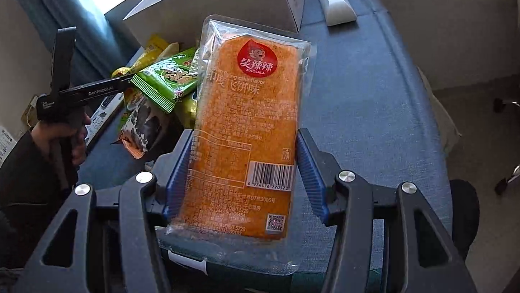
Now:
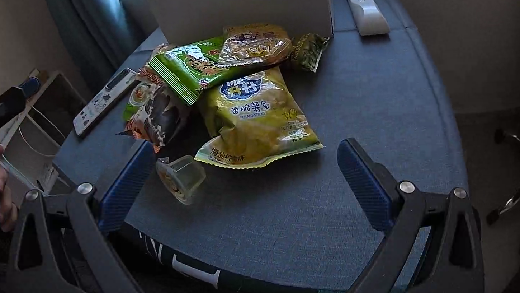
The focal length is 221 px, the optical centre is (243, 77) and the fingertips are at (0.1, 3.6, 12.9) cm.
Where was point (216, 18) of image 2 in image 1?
[193, 27]
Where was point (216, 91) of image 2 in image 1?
[189, 98]
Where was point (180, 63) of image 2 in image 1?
[158, 76]
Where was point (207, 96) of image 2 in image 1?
[183, 103]
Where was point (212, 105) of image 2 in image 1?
[187, 111]
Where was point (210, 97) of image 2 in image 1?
[185, 104]
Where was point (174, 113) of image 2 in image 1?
[154, 122]
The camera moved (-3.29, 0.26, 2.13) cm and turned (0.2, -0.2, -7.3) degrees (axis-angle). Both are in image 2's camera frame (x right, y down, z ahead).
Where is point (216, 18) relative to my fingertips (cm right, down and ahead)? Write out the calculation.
Match in image 1: (193, 27)
Lens distortion: too large to triangulate
Estimated depth ≈ 32.4 cm
Right of the camera ≈ -4.1 cm
Down from the camera ≈ -8.9 cm
Offset = (right, down, depth) - fingertips = (-4.1, -8.9, 32.4) - (0.1, 3.6, 12.9) = (-4.2, -12.5, 19.5) cm
Is that point where the fingertips would close? no
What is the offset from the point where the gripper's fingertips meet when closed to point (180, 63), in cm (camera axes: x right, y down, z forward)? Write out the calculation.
Match in image 1: (158, 76)
Lens distortion: too large to triangulate
Estimated depth ≈ 21.9 cm
Right of the camera ≈ -6.4 cm
Down from the camera ≈ -1.5 cm
Offset = (right, down, depth) - fingertips = (-6.4, -1.5, 21.9) - (0.1, 3.6, 12.9) = (-6.5, -5.1, 9.0) cm
Is that point where the fingertips would close? no
